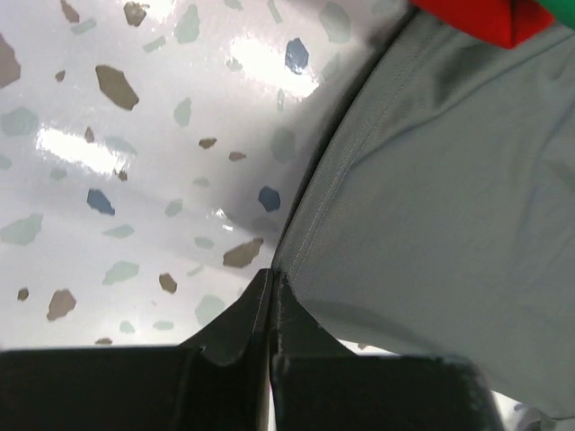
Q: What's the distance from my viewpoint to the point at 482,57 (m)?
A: 0.20
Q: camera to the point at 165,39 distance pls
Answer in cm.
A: 16
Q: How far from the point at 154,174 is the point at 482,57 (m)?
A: 0.19
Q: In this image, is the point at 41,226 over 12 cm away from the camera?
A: yes
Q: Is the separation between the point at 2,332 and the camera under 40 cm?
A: yes
